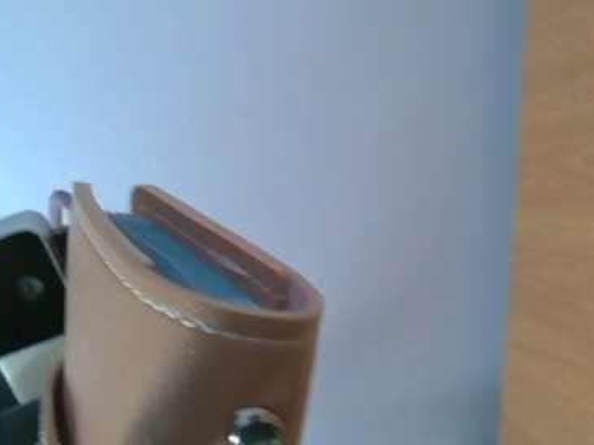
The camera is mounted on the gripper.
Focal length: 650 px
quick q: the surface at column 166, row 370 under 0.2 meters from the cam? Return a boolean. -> true
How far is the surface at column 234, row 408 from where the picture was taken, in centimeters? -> 8.5
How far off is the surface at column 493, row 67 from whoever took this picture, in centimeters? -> 76.9
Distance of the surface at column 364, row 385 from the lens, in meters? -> 0.782
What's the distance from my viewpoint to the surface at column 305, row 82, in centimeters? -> 75.0
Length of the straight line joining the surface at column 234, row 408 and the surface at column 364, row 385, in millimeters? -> 724
